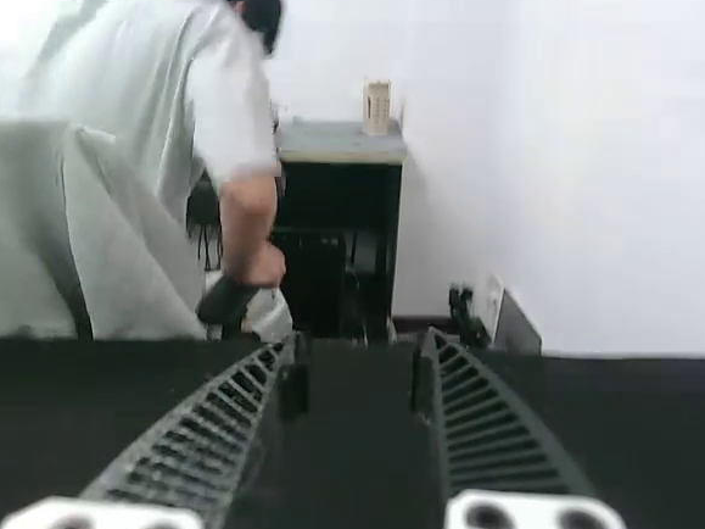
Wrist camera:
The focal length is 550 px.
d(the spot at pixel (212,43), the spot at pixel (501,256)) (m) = 1.35
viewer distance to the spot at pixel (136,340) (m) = 0.58
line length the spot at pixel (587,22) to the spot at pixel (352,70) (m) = 1.07
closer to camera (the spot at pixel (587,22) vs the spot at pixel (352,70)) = spot at pixel (587,22)
